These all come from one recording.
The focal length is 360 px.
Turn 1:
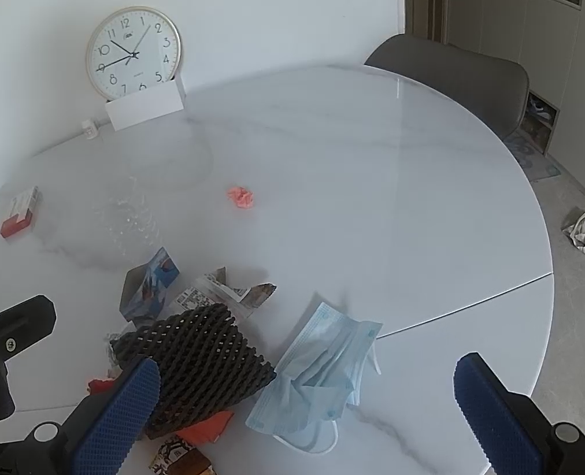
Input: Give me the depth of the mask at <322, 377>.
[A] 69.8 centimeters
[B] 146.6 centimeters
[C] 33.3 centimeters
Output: C
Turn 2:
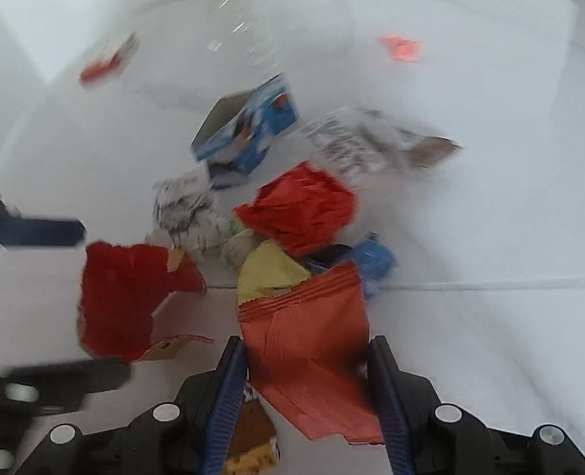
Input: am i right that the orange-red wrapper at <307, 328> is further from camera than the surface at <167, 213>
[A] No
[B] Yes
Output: A
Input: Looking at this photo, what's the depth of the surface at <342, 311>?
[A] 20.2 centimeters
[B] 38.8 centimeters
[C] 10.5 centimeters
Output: C
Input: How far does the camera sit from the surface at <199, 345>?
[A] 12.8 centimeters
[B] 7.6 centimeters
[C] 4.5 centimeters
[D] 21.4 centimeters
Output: D
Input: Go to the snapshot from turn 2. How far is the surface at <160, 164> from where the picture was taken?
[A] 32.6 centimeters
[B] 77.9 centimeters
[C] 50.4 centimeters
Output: A
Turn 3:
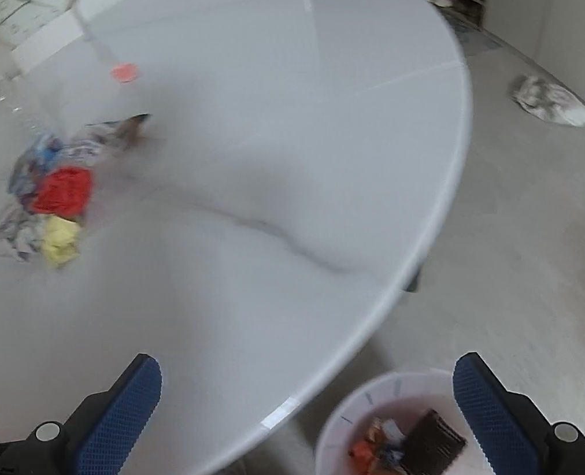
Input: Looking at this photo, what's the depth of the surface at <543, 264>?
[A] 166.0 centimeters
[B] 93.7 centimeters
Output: B
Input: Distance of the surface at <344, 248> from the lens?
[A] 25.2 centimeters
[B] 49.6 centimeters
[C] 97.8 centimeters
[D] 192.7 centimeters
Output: A
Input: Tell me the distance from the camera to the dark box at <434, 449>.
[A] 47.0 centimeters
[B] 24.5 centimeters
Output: A
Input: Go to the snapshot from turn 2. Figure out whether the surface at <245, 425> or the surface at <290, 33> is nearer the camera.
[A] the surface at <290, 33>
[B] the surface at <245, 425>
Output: B
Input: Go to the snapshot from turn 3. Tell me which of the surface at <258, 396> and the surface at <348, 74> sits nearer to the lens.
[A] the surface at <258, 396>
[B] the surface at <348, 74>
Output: A
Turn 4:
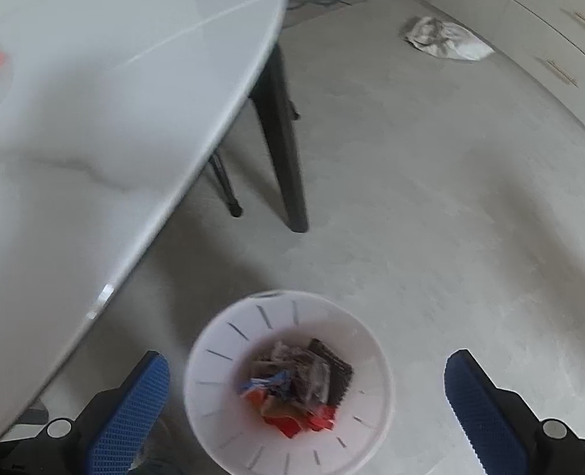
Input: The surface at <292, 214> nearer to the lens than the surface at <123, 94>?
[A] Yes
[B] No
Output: B
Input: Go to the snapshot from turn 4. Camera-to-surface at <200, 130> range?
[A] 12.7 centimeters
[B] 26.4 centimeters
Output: B
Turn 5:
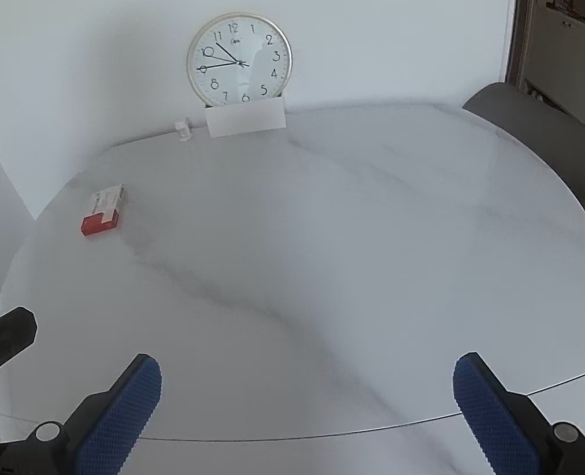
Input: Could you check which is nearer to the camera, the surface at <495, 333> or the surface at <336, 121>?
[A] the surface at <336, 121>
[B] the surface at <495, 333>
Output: B
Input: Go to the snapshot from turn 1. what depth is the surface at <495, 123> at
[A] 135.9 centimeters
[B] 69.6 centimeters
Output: B
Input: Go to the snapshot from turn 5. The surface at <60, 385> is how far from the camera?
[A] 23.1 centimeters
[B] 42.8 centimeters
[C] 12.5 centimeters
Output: B
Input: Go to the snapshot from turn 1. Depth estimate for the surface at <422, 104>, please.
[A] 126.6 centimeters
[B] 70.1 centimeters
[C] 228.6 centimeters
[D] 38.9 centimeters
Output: B
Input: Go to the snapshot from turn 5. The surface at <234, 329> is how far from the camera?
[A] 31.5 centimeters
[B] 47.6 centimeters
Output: B
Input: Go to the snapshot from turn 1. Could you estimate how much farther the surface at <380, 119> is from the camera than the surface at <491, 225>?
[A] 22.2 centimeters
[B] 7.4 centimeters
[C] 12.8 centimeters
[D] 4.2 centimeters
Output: A
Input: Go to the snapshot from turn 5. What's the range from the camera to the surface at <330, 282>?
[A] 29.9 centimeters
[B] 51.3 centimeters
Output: B
